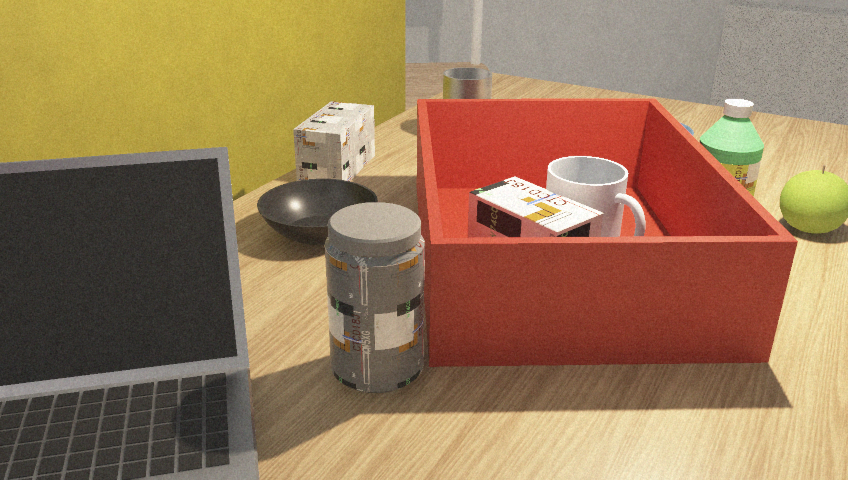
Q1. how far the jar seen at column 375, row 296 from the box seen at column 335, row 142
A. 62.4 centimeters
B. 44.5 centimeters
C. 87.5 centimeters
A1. B. 44.5 centimeters

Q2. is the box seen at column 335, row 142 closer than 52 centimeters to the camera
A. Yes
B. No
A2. B. No

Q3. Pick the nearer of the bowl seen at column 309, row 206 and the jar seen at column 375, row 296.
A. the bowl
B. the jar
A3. B. the jar

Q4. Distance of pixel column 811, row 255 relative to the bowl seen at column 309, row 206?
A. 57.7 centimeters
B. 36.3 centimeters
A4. A. 57.7 centimeters

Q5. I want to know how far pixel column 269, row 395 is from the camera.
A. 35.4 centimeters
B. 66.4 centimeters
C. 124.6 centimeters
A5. B. 66.4 centimeters

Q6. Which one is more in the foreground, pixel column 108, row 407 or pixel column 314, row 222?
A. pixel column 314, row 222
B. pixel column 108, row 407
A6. B. pixel column 108, row 407

